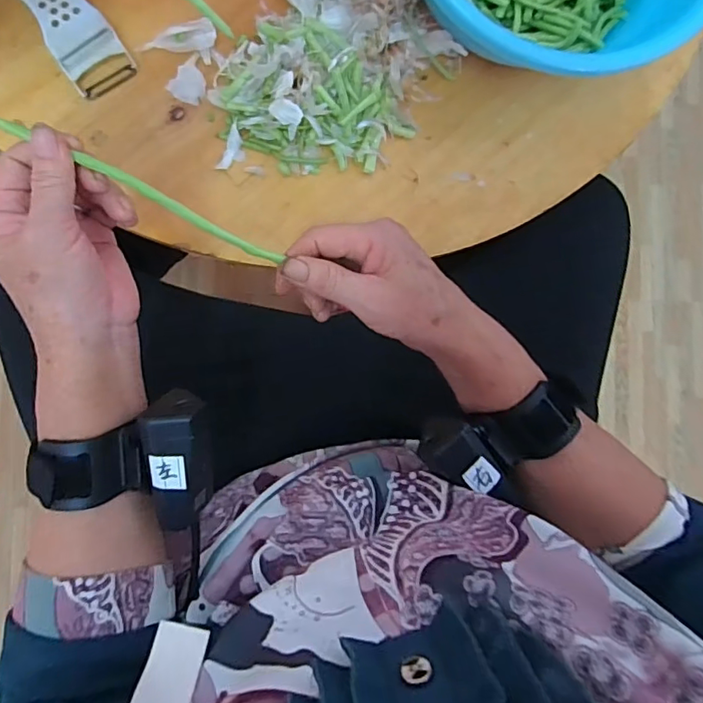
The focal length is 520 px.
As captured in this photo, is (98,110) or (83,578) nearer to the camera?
(83,578)

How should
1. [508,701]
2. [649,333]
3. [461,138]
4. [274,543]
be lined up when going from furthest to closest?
[649,333]
[461,138]
[274,543]
[508,701]

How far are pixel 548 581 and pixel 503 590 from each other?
0.034 metres

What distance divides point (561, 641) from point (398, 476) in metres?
0.136

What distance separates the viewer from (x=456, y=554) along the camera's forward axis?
0.927 ft

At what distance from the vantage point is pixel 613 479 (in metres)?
0.342

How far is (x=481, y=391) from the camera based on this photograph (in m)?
0.337

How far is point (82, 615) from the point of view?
0.925ft

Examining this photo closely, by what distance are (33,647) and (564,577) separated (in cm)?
26.3

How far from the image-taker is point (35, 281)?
235 mm

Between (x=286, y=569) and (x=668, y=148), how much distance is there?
1.056 meters

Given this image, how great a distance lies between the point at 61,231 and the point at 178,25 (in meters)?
0.281

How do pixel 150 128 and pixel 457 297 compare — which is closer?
pixel 457 297

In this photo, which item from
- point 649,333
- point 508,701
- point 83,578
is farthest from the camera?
point 649,333

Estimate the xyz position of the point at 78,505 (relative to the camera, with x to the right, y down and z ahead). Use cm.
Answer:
(-14.5, 7.7, 27.9)

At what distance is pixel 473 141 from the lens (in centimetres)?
47.5

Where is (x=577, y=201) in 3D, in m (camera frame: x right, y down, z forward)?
(0.215, -0.150, 0.508)

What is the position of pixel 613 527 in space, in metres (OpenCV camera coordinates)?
(0.148, 0.095, 0.342)

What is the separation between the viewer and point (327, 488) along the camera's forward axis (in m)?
0.345

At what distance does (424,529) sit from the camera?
31.8 centimetres

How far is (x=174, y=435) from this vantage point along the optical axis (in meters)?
0.274

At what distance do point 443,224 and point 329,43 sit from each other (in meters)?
0.193

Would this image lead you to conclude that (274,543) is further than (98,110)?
No
